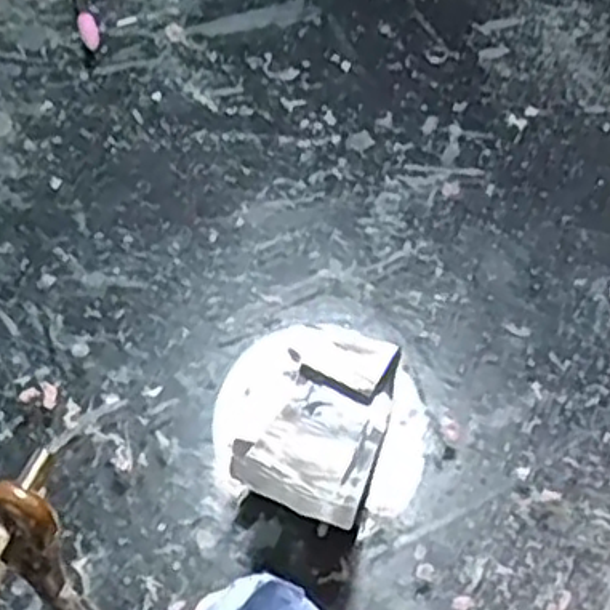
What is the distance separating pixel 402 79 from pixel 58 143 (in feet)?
0.38

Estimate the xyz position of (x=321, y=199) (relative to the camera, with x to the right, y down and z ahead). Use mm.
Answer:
(5, -32, 277)

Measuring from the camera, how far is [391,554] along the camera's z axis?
215 mm

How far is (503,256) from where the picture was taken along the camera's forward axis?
264 mm

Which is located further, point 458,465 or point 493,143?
point 493,143

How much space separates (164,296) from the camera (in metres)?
0.26

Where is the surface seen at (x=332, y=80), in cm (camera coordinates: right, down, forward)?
(0.9, -7.6, 30.7)

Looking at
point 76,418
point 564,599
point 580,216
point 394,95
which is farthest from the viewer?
point 394,95

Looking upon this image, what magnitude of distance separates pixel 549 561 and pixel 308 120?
15.3cm

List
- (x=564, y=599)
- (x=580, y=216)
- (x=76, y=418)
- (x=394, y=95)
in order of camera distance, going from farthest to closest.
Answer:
(x=394, y=95)
(x=580, y=216)
(x=76, y=418)
(x=564, y=599)

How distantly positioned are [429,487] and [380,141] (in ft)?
0.38

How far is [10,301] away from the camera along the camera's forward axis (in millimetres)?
252

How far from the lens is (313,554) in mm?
212

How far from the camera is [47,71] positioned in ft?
1.00

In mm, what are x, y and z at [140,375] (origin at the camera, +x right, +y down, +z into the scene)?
(-43, 18, 240)

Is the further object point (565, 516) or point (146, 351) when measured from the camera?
point (146, 351)

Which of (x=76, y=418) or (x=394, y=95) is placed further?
(x=394, y=95)

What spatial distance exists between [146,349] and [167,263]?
2.9 cm

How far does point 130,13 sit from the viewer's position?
32.3 centimetres

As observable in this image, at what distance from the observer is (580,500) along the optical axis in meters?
0.22

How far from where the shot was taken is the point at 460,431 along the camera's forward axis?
233mm

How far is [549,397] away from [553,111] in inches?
4.35
